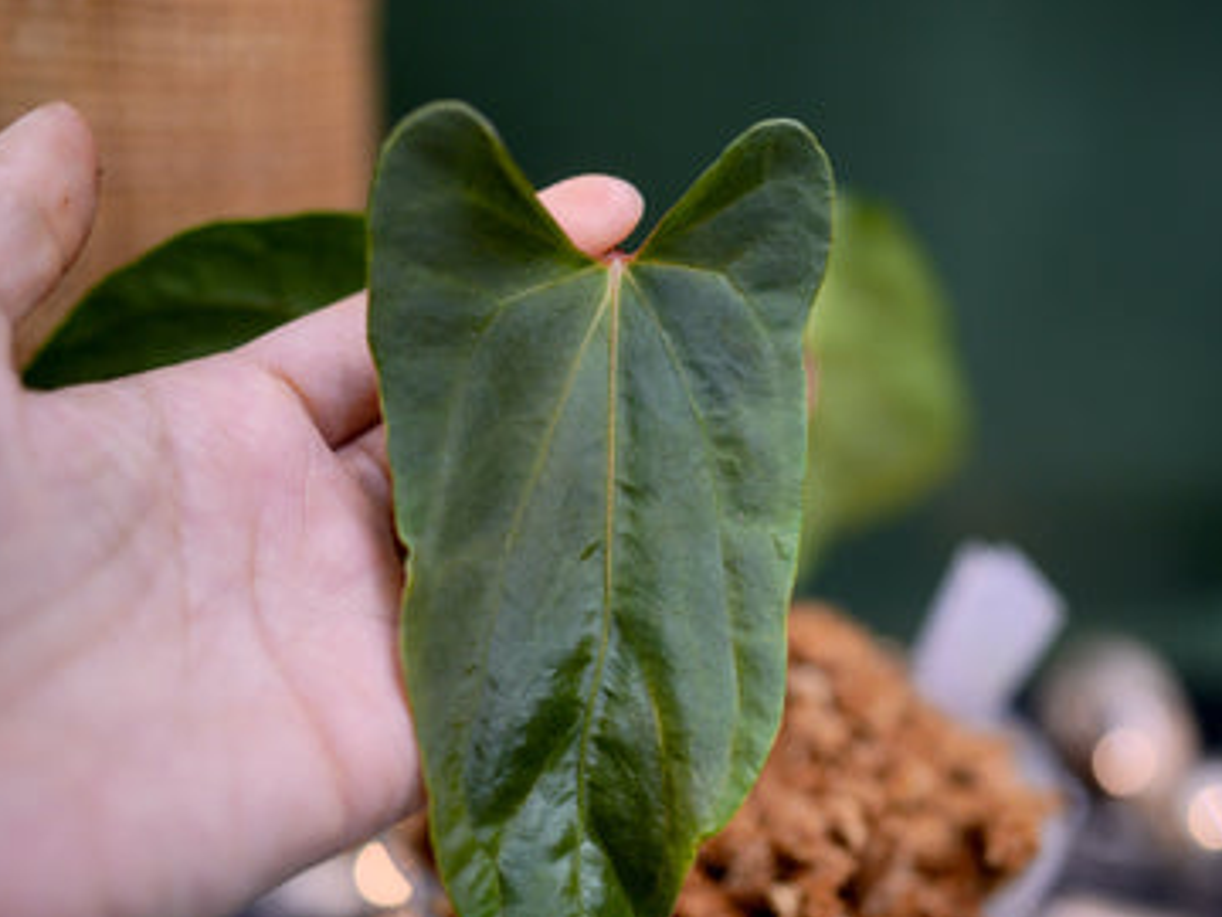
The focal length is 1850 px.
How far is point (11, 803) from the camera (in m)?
0.269
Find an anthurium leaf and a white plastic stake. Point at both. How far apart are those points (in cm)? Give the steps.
Anthurium leaf: at (585, 541), depth ≈ 28.2 cm
White plastic stake: at (986, 630), depth ≈ 36.6 cm
Gap in the image plane ≈ 7.6 cm
Depth gap = 36.6 - 28.2 = 8.4 cm
Distance = √(gap in the image plane² + depth gap²) = √(7.6² + 8.4²) = 11.3 cm
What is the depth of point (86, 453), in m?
0.291
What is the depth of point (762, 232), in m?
0.284
